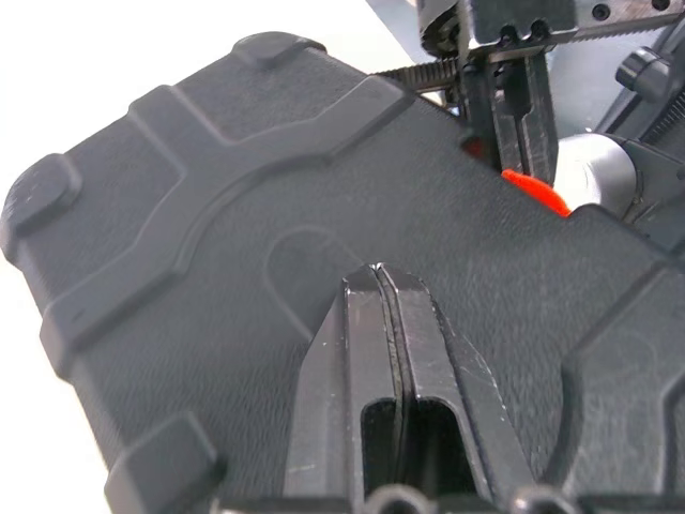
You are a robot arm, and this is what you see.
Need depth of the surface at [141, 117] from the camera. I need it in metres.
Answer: 0.159 metres
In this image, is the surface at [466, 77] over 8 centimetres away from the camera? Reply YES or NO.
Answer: YES
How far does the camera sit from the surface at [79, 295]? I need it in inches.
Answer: 4.8 inches
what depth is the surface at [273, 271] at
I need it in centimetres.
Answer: 11.7 centimetres
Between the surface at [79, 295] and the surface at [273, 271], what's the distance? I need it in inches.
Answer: 2.3 inches
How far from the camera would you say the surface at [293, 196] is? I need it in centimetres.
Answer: 13.0 centimetres
